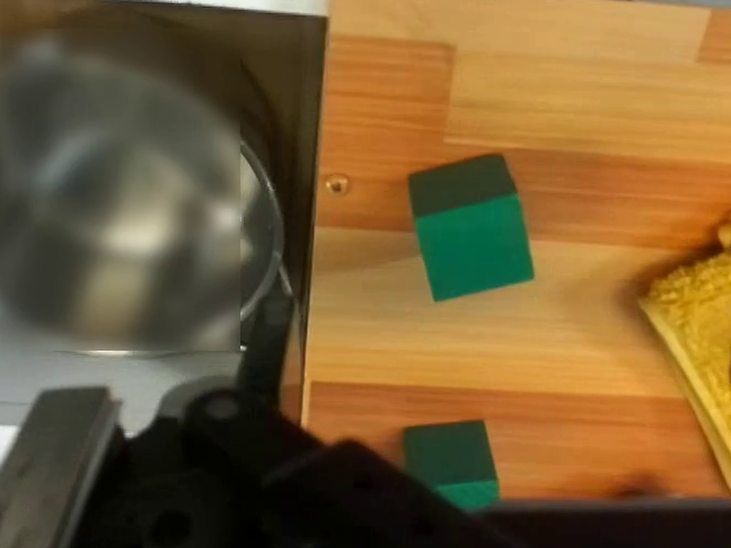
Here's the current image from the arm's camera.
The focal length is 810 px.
the point at (692, 377) further from lens than the point at (44, 538)

yes

Compare the depth of the point at (247, 141) and the point at (340, 495); which is closer to the camera?

the point at (340, 495)

Estimate how far from the lens the point at (578, 406) is.

28.4 cm

How far does the point at (36, 324) lie from the point of view of this shot?

31.3 cm

So how far away from us is the point at (107, 545) in this picture?

10.2 cm

